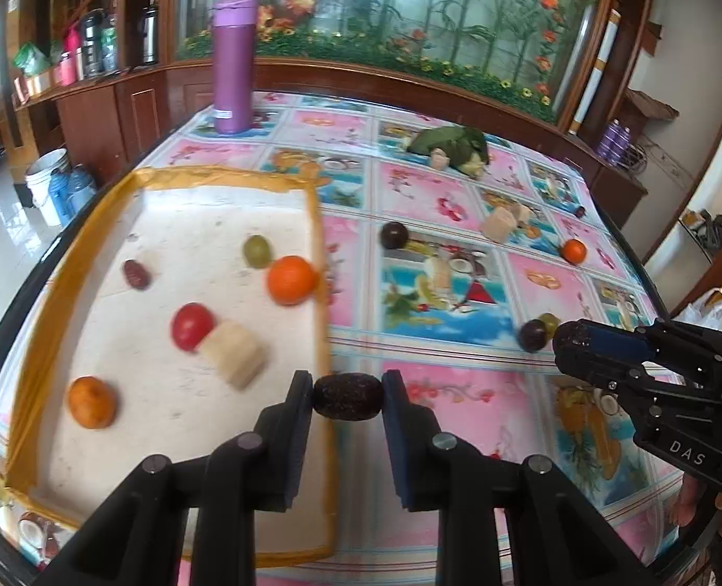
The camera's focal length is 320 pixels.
closer to camera (the tan block @ (235, 355) vs pixel (544, 307)): The tan block @ (235, 355).
z offset the tray @ (319, 261) from the dark oblong fruit @ (347, 398): 10.9 cm.
distance to pixel (492, 159) minus distance to the red fruit @ (192, 326): 32.5 cm.
further back: pixel (396, 431) or pixel (467, 115): Pixel (467, 115).
pixel (338, 358) camera distance: 21.1 cm.
pixel (516, 266) depth: 31.8 cm.
the tray @ (319, 261) distance from the red fruit @ (192, 326): 9.7 cm.
